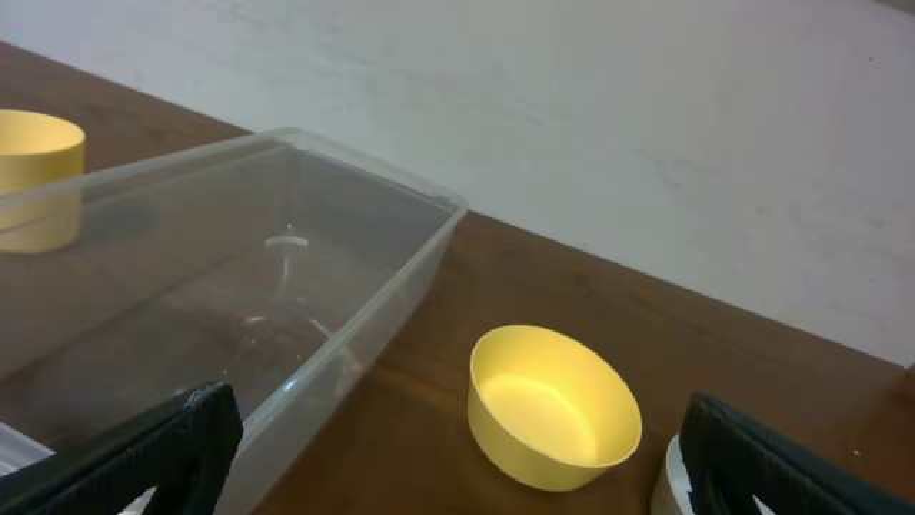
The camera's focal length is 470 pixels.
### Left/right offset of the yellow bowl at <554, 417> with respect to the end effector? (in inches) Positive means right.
3

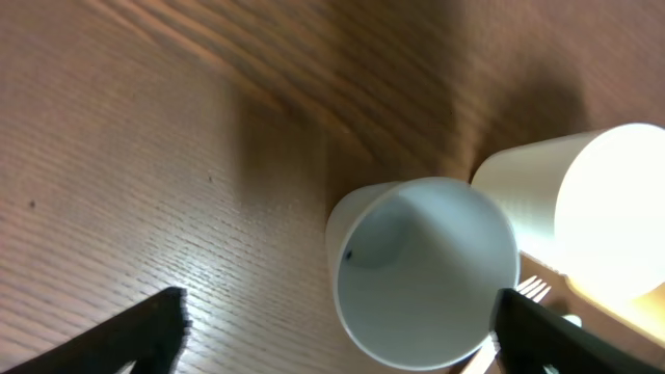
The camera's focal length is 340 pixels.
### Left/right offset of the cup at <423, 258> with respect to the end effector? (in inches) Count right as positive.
2

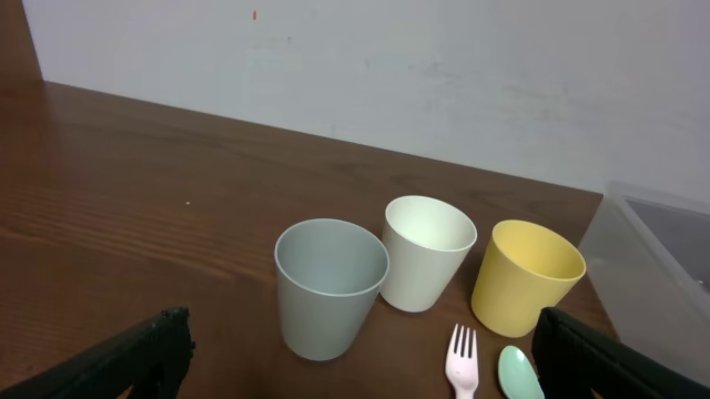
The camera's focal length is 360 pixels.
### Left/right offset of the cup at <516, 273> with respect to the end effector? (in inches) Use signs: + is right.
5

